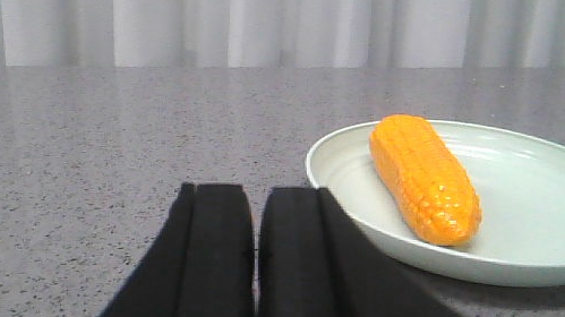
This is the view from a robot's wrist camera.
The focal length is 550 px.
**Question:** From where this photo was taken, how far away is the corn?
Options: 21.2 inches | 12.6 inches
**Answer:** 12.6 inches

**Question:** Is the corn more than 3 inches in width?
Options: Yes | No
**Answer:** No

